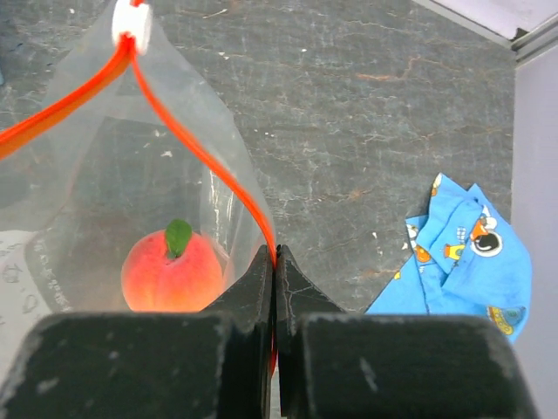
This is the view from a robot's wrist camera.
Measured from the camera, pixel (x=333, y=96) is 448 mm away.
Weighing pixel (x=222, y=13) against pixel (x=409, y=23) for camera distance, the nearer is pixel (x=222, y=13).
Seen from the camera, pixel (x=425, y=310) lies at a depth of 434 mm.
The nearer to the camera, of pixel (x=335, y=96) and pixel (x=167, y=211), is pixel (x=167, y=211).
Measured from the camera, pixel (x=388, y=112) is 472 mm away.
